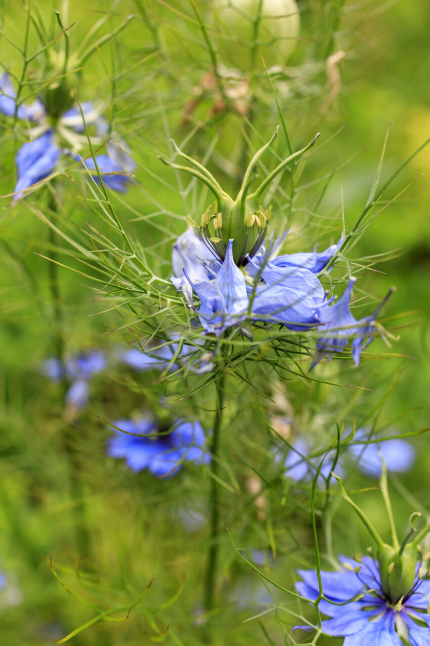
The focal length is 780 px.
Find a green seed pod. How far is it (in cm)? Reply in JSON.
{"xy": [397, 570], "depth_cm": 17.7}
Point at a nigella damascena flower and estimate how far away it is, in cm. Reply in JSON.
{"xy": [257, 271], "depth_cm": 16.6}
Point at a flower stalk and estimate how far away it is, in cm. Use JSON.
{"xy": [214, 498], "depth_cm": 20.6}
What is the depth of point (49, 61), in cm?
21.3
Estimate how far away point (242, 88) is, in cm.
25.0
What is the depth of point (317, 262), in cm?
17.3
